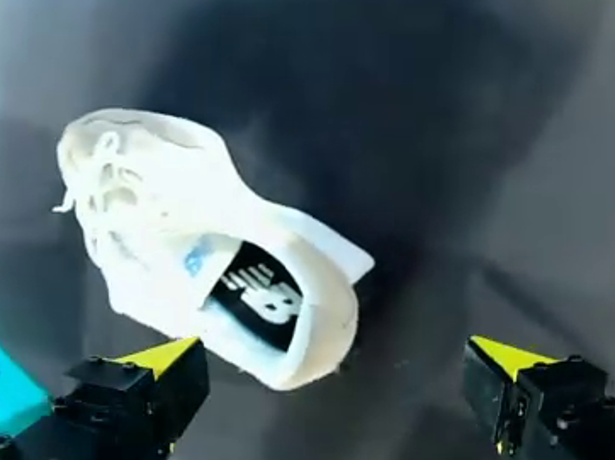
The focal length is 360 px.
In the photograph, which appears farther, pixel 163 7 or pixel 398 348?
pixel 163 7

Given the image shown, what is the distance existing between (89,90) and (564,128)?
0.452 m

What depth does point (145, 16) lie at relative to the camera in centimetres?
29.2

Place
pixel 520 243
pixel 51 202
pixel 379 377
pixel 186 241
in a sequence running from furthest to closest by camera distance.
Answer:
1. pixel 51 202
2. pixel 379 377
3. pixel 520 243
4. pixel 186 241

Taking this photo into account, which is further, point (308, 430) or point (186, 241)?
point (308, 430)

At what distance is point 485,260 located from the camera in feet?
0.801

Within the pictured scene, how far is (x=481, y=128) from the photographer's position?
0.238 metres

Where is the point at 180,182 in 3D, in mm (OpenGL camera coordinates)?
(-82, 30, -222)

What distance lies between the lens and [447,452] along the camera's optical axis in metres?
0.258

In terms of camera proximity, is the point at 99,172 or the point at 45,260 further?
the point at 45,260

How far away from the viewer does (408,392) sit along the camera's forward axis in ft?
0.860

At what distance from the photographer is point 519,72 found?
0.744 feet

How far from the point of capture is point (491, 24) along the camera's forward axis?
0.746 ft

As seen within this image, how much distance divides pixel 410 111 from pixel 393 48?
0.175ft

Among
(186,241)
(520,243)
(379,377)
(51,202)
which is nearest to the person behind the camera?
(186,241)

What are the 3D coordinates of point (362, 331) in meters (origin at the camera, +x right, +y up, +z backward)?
(0.041, -0.079, -0.266)

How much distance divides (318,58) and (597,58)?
0.808ft

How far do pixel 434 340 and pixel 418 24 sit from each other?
24.9 centimetres

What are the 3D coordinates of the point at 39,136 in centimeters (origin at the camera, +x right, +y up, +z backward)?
(-32.4, 10.3, -33.3)

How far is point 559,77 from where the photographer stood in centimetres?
21.9

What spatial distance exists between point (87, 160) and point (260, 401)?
24.1 cm

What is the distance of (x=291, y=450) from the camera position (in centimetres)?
28.7

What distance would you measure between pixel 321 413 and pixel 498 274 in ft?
0.602
